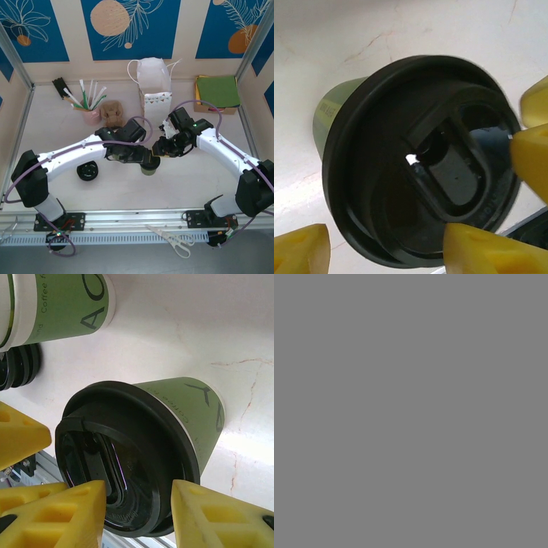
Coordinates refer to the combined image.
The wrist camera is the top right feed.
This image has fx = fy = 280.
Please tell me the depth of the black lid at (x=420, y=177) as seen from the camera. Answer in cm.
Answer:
Somewhere near 9.0 centimeters.
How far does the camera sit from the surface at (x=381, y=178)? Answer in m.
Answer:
Somewhere near 0.085 meters.
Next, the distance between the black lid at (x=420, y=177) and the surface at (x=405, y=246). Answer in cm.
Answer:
My estimate is 2.8 centimeters.
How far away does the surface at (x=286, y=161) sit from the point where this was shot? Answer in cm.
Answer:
Approximately 18.7 centimeters.
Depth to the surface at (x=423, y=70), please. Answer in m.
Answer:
Roughly 0.103 meters.
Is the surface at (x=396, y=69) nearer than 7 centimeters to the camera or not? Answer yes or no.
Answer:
no
